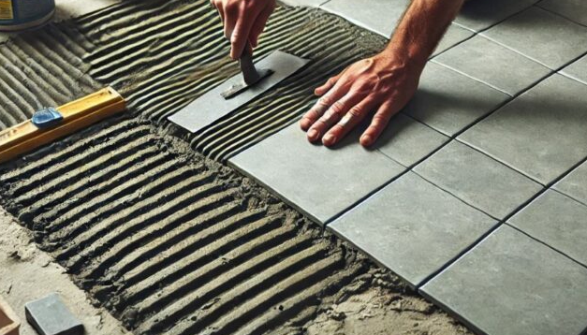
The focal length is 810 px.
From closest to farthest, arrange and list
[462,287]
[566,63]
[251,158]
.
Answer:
[462,287], [251,158], [566,63]

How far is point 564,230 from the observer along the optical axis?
1992 mm

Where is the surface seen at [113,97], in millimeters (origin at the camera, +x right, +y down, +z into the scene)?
(-526, -205, 2382)

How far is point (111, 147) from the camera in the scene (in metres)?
2.28

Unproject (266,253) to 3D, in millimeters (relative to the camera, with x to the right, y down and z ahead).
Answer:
(-64, 203, 1948)

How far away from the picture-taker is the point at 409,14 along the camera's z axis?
7.56 feet

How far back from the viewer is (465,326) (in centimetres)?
179

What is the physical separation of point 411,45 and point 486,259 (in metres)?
0.70

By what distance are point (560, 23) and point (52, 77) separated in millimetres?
1725

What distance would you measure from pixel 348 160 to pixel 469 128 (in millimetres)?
386

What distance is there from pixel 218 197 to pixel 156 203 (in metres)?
0.16

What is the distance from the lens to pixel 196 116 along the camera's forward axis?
7.78 ft

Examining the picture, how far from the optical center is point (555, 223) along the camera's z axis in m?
2.01

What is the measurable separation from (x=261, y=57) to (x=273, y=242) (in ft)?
2.80

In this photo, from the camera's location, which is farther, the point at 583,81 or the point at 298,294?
the point at 583,81

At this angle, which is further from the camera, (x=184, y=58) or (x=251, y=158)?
(x=184, y=58)

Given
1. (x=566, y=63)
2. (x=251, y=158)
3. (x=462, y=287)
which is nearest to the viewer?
(x=462, y=287)

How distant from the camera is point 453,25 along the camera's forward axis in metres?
2.80

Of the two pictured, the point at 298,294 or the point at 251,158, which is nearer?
the point at 298,294

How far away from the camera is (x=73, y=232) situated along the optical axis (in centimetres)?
199

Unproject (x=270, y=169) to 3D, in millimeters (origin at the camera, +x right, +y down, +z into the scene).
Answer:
(-62, 6, 2174)

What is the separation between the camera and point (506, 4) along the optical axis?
2923 mm

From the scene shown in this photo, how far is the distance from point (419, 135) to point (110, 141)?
34.4 inches
